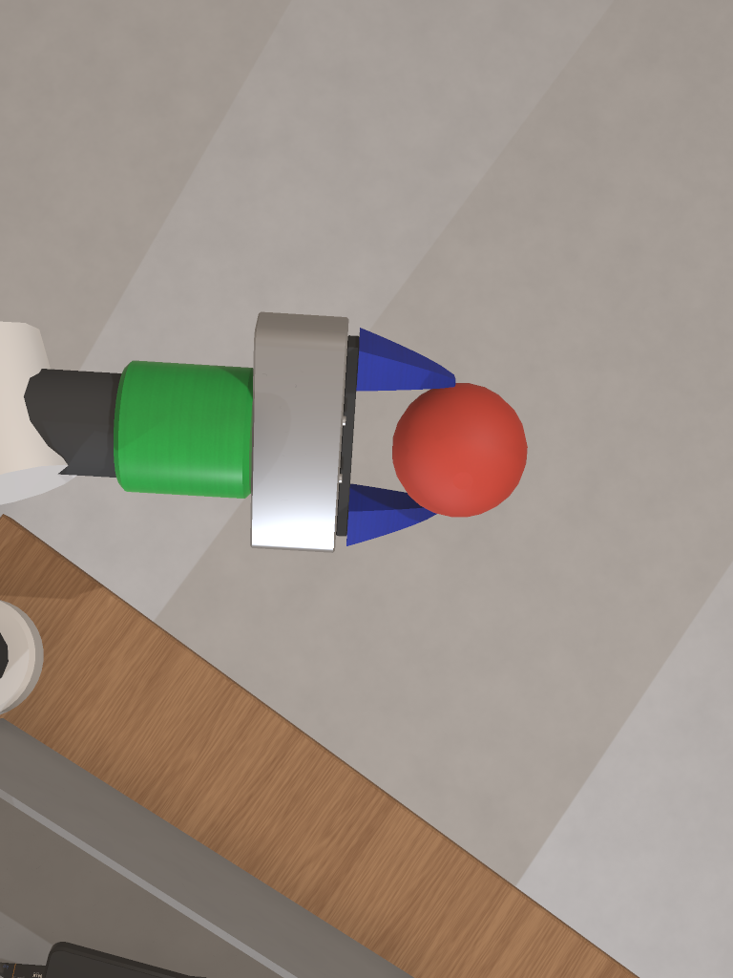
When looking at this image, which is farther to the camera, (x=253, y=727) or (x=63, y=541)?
(x=63, y=541)

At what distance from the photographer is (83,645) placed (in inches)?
38.89

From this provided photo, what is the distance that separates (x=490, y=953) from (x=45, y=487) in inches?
21.46

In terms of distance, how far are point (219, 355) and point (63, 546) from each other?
349 mm

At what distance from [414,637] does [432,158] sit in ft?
2.313

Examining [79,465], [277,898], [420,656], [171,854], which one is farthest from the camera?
[420,656]

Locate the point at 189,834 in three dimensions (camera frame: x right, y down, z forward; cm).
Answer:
(-14.0, 27.4, 96.7)

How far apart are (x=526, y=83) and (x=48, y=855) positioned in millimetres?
1339

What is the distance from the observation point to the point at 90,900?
0.955 meters

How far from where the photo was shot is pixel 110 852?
76.6 centimetres

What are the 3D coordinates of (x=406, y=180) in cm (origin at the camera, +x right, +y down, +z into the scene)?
(5.8, -45.4, 179.8)

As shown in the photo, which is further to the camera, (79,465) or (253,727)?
(253,727)

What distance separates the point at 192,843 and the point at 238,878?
48mm

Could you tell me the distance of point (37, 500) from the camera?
171.3 centimetres

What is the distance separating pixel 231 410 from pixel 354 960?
47.4 cm

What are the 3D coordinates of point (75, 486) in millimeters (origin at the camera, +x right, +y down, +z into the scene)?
(-409, -3, 1717)

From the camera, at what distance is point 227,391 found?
617 millimetres

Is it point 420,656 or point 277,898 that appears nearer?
point 277,898

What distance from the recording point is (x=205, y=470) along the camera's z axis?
2.027 ft

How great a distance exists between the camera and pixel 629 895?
165.2 cm

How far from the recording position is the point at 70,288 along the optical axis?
176.1 centimetres

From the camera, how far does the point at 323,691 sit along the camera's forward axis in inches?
66.25

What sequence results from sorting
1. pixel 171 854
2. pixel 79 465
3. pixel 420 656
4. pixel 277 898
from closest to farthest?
pixel 79 465 → pixel 171 854 → pixel 277 898 → pixel 420 656
